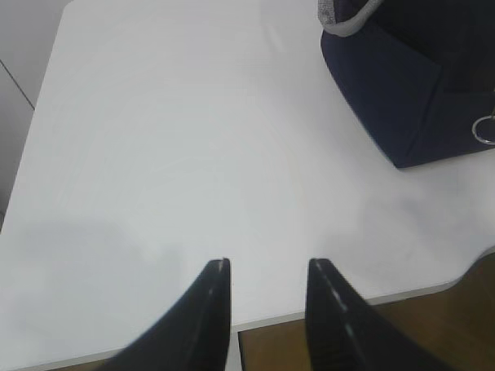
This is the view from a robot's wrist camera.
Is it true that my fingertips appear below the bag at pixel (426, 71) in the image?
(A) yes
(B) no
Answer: (A)
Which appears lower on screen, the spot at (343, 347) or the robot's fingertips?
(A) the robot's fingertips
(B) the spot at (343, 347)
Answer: (B)
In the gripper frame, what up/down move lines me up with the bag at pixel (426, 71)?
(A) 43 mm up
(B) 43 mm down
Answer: (A)
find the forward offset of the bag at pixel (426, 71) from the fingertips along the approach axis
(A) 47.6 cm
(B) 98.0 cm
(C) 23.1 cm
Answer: (C)
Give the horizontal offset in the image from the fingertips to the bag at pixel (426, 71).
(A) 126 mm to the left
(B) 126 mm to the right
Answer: (B)
